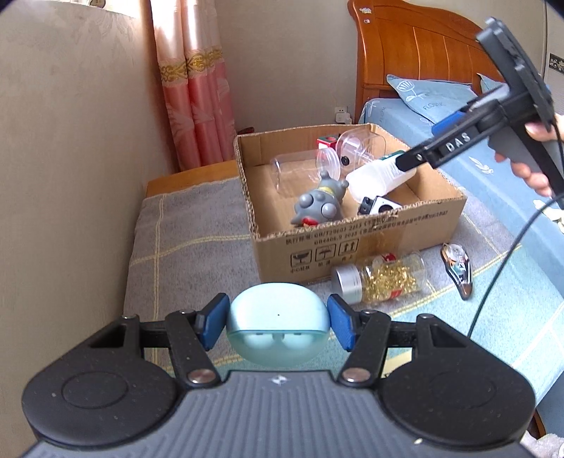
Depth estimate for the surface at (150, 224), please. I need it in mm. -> I'd say 355mm.
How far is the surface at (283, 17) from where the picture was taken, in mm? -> The surface at (283, 17) sits about 978mm away.
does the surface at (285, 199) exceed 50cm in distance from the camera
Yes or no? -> no
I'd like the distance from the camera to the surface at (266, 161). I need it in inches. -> It's 17.0in away.
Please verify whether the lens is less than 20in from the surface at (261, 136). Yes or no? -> yes
